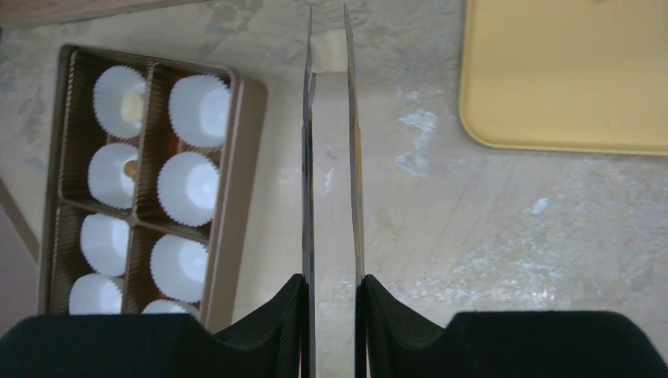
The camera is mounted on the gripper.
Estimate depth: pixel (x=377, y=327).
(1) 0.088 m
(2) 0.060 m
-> 1
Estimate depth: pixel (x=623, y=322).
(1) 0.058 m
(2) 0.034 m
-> 2
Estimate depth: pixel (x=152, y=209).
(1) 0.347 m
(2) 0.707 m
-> 1
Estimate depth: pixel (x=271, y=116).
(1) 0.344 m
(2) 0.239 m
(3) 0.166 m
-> 1
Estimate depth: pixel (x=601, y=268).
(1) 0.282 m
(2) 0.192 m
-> 1
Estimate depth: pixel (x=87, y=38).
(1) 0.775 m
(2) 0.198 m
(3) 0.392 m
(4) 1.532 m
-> 3
